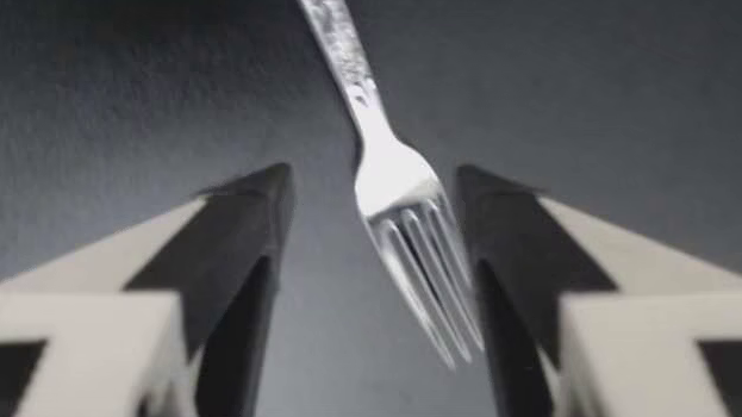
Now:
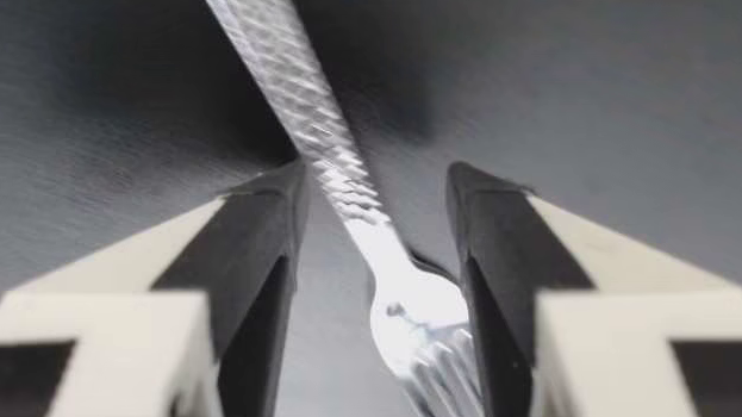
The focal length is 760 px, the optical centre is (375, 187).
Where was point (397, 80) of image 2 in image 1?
out of view
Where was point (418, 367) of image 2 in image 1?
[389, 227]
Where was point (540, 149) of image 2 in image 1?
[497, 40]
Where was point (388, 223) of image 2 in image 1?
[374, 92]
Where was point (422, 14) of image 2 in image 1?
out of view
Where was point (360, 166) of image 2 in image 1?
[355, 38]
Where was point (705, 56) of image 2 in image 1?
out of view
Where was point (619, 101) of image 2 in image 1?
[561, 6]
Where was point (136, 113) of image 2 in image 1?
out of view
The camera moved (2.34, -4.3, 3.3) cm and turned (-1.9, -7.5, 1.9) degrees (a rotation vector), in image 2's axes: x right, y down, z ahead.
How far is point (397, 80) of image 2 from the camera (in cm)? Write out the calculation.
Same point in image 1: out of view, so can't triangulate
Depth ≈ 16.6 cm
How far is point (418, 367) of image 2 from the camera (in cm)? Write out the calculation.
Same point in image 1: (389, 227)
Lens distortion: small
With the camera's turn undone = (389, 227) rotated by (1.9, 7.5, -1.9) degrees = (490, 200)
Disparity in y = 200 - 367 = -167 px
Pixels from centre = 200 - 187 = 13 px
Depth = (focal length · move down - pixels from centre · move ahead) / disparity = (760 · (-4.3) - 13 · 3.3) / (-167) = (-3268 - 42.9) / (-167) = -3310.9 / (-167) = 19.8 cm
